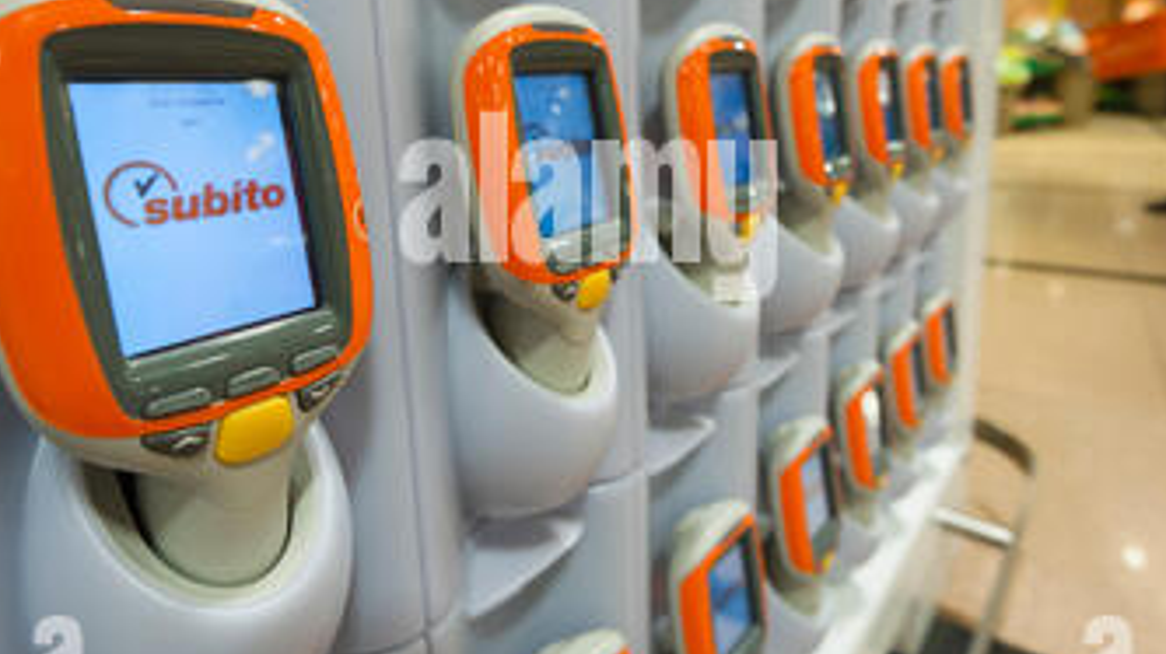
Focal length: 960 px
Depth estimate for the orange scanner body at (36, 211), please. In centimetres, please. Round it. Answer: 20 centimetres
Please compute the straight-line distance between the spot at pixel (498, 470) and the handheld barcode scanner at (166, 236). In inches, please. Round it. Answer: 6 inches
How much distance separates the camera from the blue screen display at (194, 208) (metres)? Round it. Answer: 0.23 metres
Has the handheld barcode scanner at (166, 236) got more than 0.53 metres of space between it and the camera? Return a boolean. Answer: false
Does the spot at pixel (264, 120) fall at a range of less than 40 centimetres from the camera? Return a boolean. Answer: true
